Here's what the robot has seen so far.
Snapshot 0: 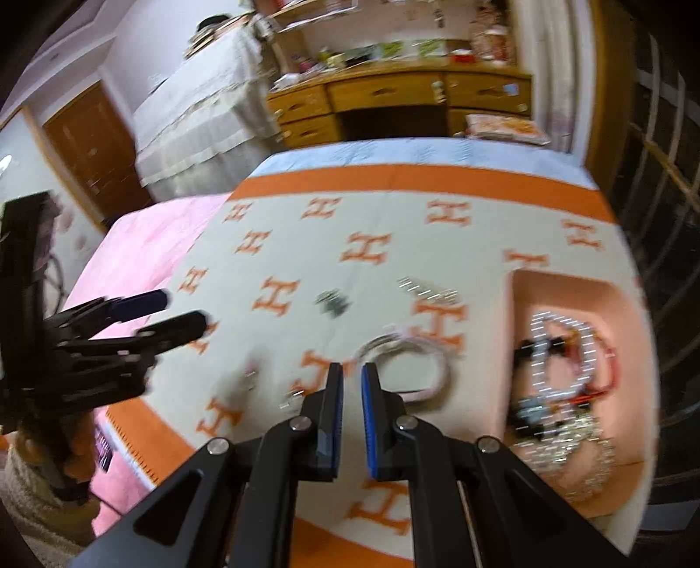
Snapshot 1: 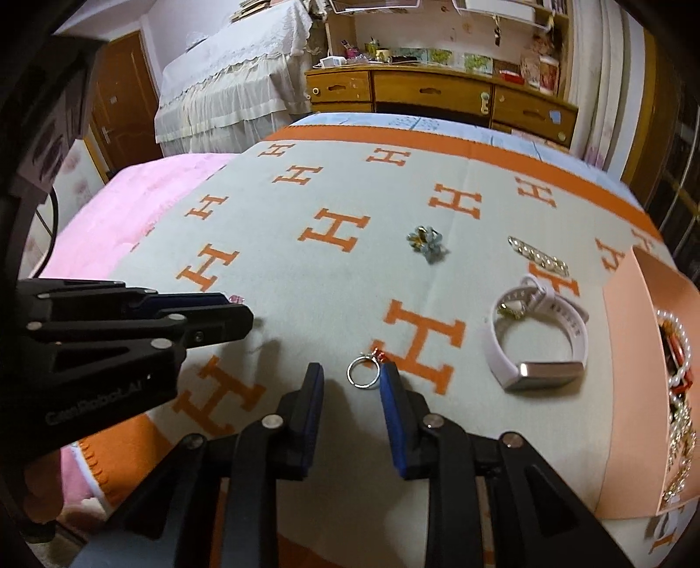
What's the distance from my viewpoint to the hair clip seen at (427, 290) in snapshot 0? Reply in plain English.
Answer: Looks like 9.5 in.
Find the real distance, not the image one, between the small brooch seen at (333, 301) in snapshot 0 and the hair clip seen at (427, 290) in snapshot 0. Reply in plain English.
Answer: It's about 3.5 in.
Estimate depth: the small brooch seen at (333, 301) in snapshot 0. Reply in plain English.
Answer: Its depth is about 10.1 in.
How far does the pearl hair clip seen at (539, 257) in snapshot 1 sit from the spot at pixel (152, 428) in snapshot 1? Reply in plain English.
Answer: The distance is about 11.5 in.
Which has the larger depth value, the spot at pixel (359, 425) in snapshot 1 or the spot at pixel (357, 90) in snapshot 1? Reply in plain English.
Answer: The spot at pixel (357, 90) in snapshot 1 sits farther back.
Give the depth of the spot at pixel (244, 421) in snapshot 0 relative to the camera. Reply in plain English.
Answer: 8.4 in.
